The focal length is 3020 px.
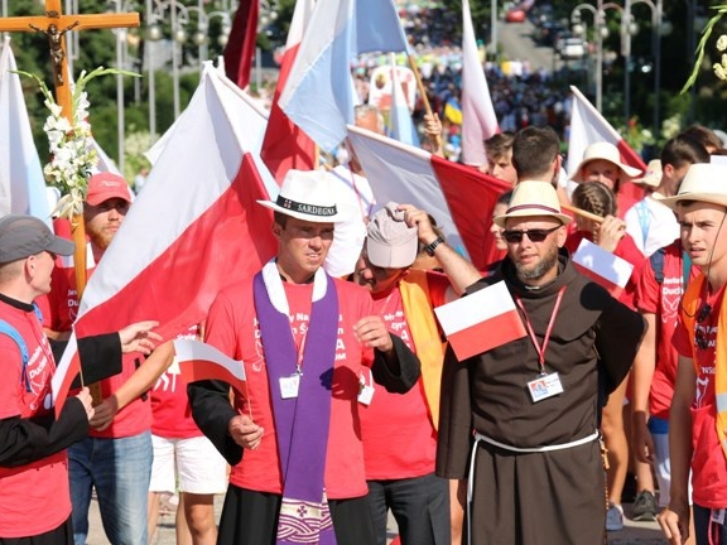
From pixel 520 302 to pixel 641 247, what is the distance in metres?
7.16

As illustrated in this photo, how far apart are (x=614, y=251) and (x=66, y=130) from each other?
445 cm

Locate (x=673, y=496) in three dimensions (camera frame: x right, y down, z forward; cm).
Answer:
(120, 87, 1166)

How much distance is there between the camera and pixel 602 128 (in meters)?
22.4

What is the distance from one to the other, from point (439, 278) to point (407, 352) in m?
2.71

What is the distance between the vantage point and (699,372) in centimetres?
1146

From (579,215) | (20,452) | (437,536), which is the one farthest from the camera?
(579,215)

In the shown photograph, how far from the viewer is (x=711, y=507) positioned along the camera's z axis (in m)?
11.2

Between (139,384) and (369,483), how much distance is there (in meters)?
1.13

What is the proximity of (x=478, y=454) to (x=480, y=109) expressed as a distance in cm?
952

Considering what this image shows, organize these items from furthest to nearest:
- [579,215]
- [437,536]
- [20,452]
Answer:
[579,215] > [437,536] > [20,452]

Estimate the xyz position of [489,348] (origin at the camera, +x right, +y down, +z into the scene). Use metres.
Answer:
(0.47, 0.29, 11.38)

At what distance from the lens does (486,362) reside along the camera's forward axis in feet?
38.1

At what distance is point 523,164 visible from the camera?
14887mm

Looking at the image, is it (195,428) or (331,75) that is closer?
(195,428)

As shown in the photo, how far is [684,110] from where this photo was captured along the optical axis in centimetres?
7436

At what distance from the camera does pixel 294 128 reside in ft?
61.6

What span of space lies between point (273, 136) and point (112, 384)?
472 cm

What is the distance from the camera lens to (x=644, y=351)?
16.6 meters

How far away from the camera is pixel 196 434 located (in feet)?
51.4

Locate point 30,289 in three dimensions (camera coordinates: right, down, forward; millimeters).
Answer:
(-1271, 65, 11518)

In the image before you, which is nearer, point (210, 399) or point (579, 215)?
point (210, 399)

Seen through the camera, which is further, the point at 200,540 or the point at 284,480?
the point at 200,540
